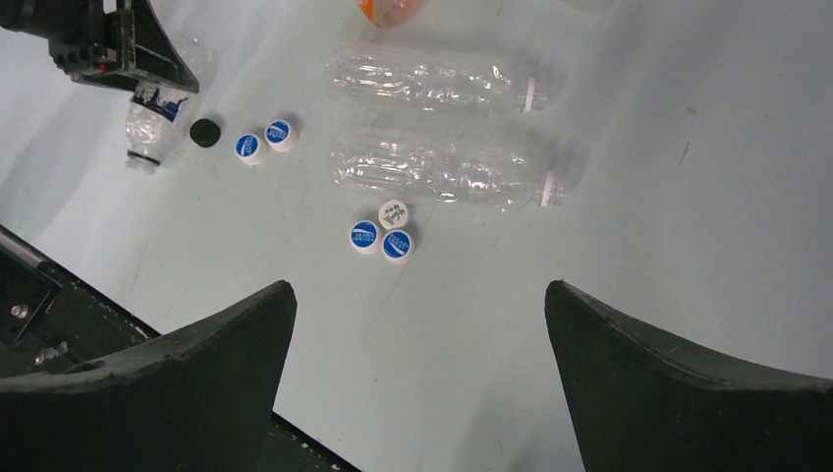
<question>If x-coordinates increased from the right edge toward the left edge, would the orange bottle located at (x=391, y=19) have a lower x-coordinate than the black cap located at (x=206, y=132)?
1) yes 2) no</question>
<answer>1</answer>
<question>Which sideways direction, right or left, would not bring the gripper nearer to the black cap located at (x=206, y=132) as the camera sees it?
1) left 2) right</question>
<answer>2</answer>
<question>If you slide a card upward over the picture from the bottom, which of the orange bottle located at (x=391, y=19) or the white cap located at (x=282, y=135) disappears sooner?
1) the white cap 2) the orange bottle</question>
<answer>1</answer>
